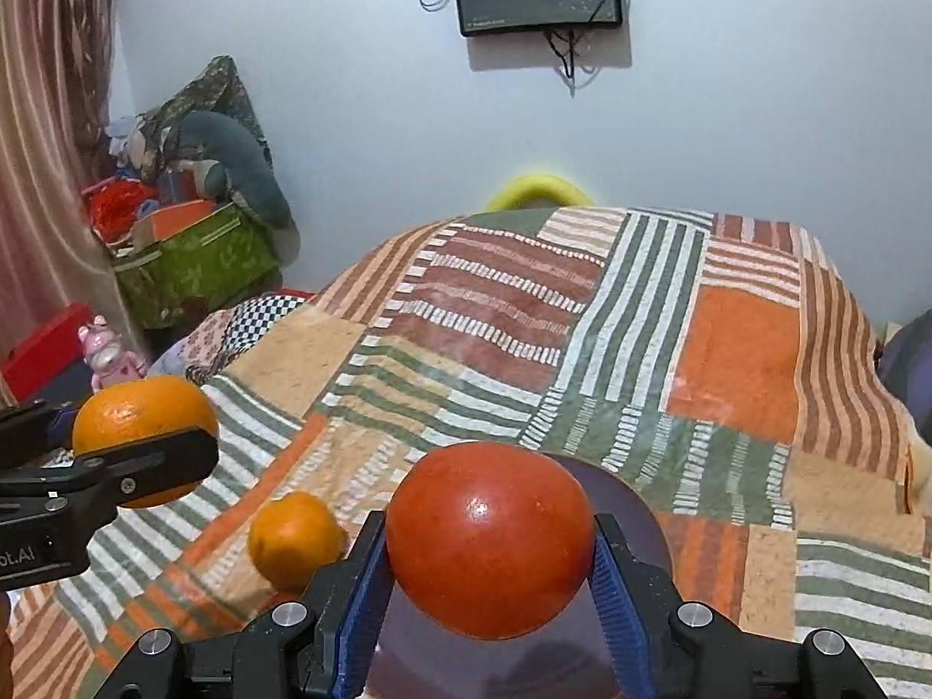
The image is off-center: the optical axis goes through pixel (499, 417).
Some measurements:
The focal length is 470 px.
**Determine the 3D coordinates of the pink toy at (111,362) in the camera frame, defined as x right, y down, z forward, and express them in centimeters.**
(-76.6, -10.0, 72.4)

